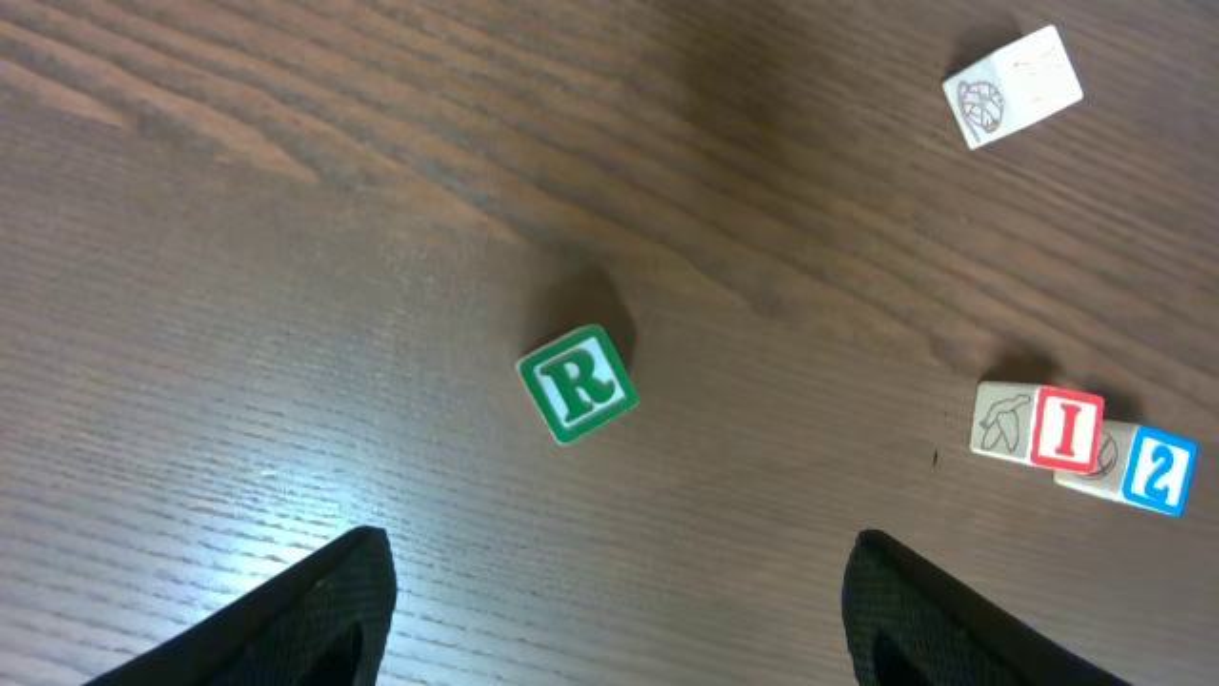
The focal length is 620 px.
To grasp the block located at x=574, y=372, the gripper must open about 3 centimetres.
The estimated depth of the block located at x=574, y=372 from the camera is 19 centimetres.
